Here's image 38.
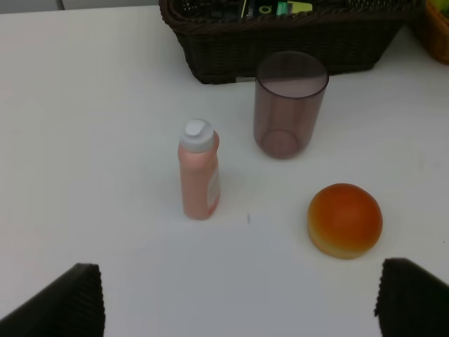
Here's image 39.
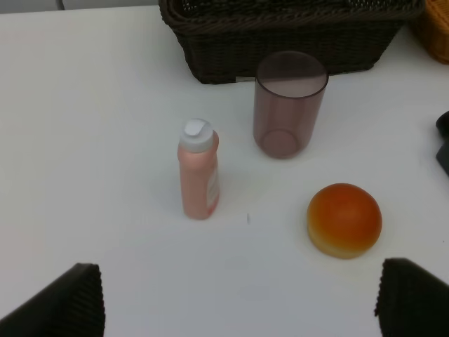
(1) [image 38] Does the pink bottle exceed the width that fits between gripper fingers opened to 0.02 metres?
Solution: Yes
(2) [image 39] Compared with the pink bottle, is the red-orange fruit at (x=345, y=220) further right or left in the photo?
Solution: Right
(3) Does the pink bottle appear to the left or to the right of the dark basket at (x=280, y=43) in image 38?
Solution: Left
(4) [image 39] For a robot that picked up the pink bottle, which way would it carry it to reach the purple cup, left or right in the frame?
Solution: Right
